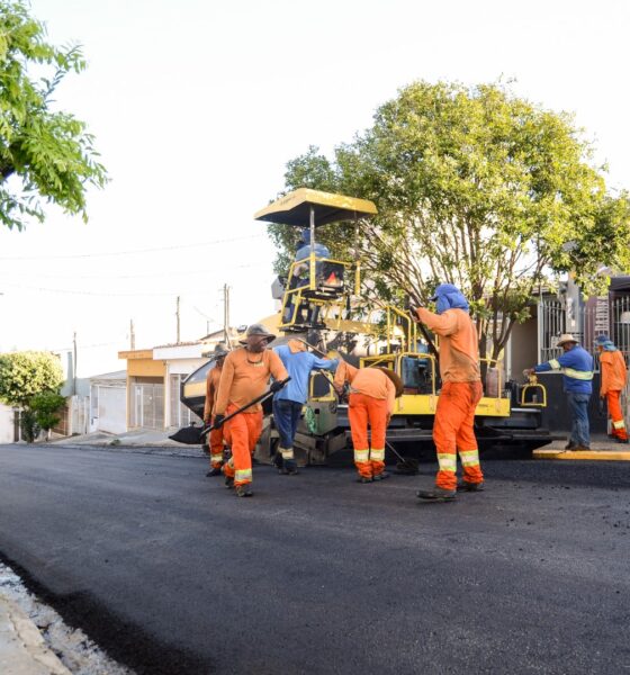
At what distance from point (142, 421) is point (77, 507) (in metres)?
27.2

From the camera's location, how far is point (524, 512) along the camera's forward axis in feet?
19.4

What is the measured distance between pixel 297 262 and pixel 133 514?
4.92 m

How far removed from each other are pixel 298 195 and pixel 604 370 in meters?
5.34

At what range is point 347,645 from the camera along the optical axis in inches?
135

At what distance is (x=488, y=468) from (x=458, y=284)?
18.7ft

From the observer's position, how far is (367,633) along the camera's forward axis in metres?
3.54

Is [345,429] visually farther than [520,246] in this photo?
No

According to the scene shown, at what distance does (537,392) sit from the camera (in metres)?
11.2

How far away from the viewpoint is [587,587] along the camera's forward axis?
393 centimetres

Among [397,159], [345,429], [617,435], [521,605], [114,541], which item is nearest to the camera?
[521,605]

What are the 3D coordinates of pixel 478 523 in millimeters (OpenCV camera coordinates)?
(1180, 1343, 5555)

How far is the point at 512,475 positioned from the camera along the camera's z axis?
8398 mm

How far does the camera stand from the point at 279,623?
12.5ft

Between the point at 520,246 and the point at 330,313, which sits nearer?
the point at 330,313

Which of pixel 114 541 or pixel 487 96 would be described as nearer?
pixel 114 541

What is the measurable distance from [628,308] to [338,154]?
7.26m

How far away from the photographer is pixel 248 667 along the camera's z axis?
3357 millimetres

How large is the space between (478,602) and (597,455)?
697cm

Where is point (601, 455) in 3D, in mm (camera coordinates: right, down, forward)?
(3755, 1542, 10102)

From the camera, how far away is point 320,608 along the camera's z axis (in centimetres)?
396

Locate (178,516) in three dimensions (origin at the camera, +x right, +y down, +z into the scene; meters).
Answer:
(-1.20, 1.58, 6.79)

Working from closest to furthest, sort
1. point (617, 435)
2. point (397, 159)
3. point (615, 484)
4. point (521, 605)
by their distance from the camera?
point (521, 605) < point (615, 484) < point (617, 435) < point (397, 159)
